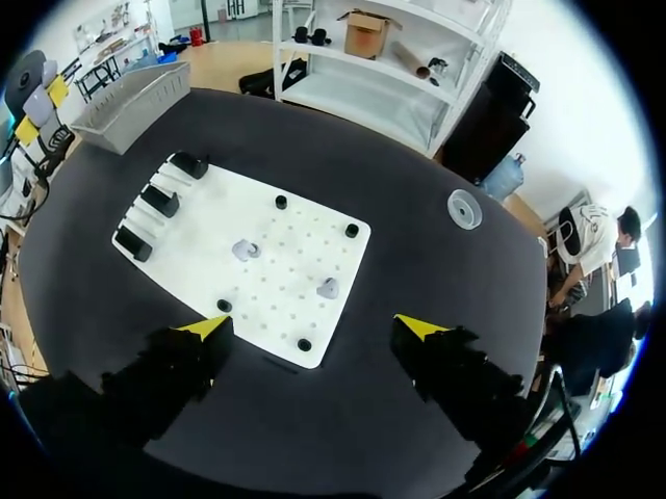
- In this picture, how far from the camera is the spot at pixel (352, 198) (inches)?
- about 10.1 inches
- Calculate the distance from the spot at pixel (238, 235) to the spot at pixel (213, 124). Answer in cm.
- about 22.1 centimetres
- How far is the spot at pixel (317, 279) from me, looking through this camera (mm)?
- about 208 millimetres
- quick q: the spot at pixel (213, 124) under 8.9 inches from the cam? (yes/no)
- no
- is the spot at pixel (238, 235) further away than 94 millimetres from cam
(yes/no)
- yes
